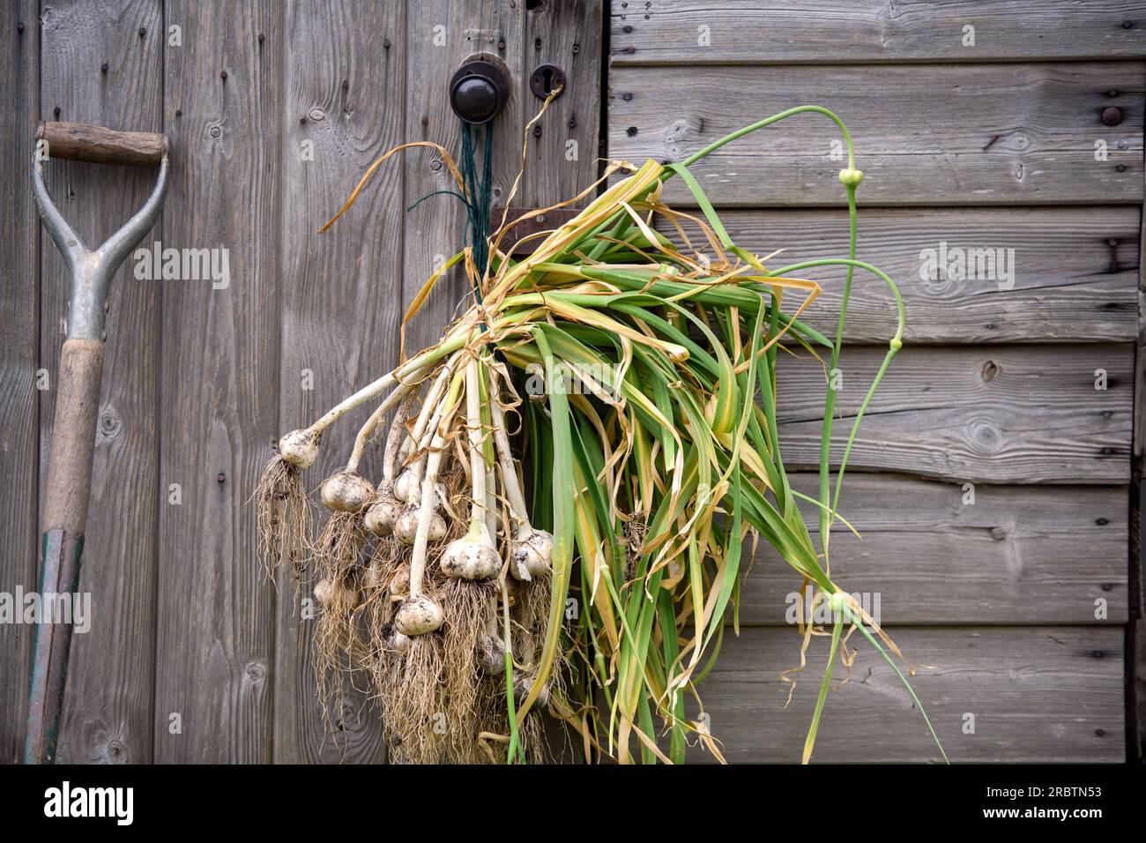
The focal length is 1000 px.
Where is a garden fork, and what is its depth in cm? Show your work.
Location: (79, 398)
Endpoints: (38, 761), (102, 128)
Size in the image = sqrt((102 - 38)**2 + (761 - 128)**2) = 636 px
Actual size ~ 54.0 cm
Distance = focal length * actual size / size in the image = 1000 * 54.0 / 636 = 84.9 cm
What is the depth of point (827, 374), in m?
0.90
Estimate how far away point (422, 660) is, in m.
0.73
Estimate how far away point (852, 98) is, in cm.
90.4
